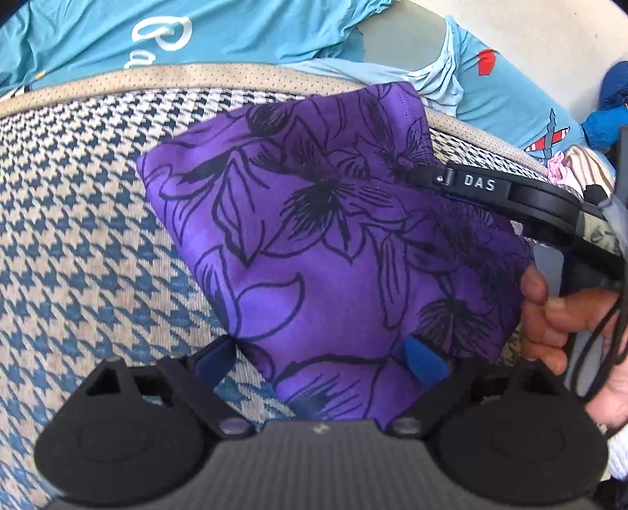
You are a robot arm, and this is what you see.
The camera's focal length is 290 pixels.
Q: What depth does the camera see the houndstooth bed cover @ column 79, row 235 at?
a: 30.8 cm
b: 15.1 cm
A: b: 15.1 cm
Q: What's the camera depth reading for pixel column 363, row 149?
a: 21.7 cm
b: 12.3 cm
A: a: 21.7 cm
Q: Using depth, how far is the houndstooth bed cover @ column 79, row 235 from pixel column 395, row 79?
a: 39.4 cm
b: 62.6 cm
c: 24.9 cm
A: a: 39.4 cm
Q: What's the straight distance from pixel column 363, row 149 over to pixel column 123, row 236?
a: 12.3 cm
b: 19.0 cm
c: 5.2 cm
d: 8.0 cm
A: b: 19.0 cm
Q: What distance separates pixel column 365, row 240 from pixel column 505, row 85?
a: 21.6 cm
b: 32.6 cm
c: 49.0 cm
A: c: 49.0 cm
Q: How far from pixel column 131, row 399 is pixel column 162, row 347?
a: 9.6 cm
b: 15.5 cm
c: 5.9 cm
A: a: 9.6 cm
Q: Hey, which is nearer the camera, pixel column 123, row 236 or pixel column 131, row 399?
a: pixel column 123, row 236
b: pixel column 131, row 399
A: b: pixel column 131, row 399
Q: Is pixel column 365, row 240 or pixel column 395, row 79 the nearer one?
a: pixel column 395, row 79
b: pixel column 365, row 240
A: b: pixel column 365, row 240
